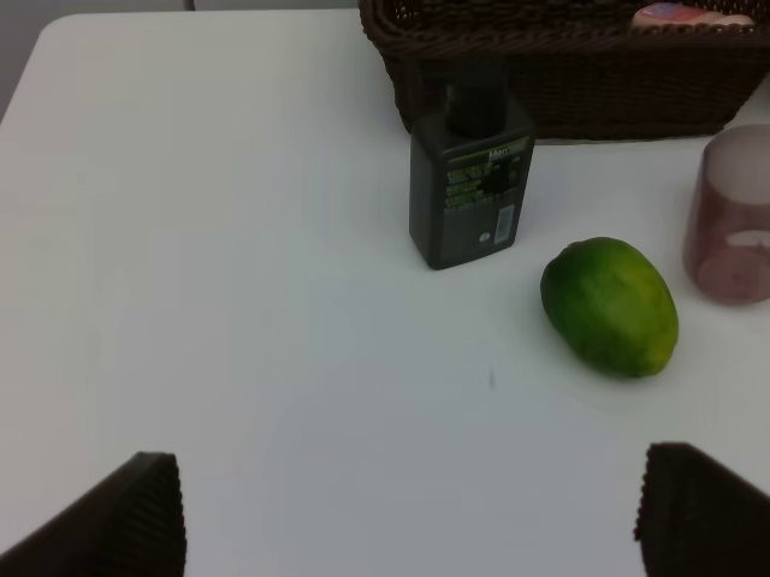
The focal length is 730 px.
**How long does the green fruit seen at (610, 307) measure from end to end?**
0.072 m, roughly.

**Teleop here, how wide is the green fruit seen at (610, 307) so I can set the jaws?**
Maybe 0.051 m.

